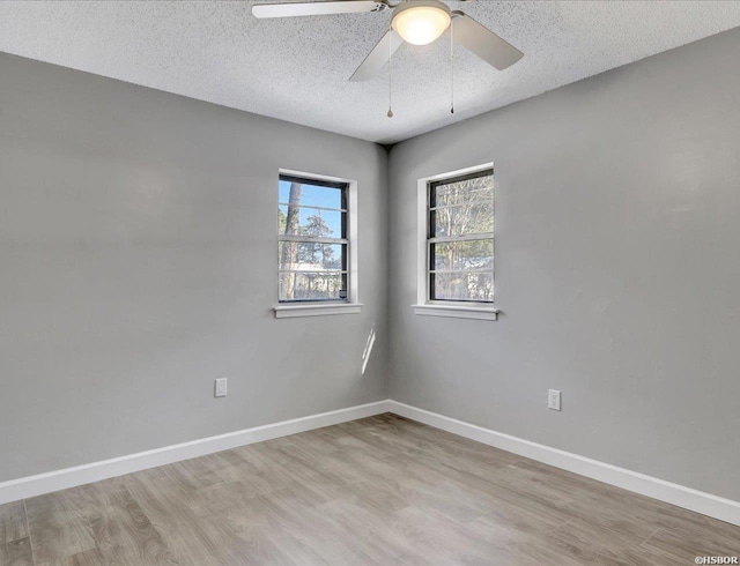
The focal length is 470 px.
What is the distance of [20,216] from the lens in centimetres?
251

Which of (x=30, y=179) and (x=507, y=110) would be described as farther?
(x=507, y=110)

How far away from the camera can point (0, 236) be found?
2.46 m

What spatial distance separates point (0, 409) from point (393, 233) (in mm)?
2951

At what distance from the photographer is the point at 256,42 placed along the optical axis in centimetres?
235

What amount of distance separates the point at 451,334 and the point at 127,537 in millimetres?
2420

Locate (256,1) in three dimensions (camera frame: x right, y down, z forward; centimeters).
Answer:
(-49, -122, 203)

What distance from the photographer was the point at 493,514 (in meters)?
2.32

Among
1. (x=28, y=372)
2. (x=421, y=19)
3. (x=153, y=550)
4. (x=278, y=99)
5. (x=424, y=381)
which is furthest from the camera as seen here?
(x=424, y=381)

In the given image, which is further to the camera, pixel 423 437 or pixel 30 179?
pixel 423 437

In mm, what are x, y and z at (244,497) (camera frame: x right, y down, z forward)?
(-673, 1150, 2516)

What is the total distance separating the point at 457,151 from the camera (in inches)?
141

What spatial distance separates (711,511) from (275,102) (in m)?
3.38

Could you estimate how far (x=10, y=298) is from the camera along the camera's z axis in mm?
2488

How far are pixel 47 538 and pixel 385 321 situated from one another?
9.03ft

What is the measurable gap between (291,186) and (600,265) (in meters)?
2.29

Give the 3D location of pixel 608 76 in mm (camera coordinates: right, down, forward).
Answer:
(1372, -1186, 2695)

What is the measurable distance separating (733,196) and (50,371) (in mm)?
3643

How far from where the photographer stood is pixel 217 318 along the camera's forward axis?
3197mm

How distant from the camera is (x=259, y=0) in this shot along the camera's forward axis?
80.5 inches

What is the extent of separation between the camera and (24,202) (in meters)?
2.53

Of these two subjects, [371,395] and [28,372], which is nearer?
[28,372]

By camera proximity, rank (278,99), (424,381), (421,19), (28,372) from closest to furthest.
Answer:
(421,19) → (28,372) → (278,99) → (424,381)
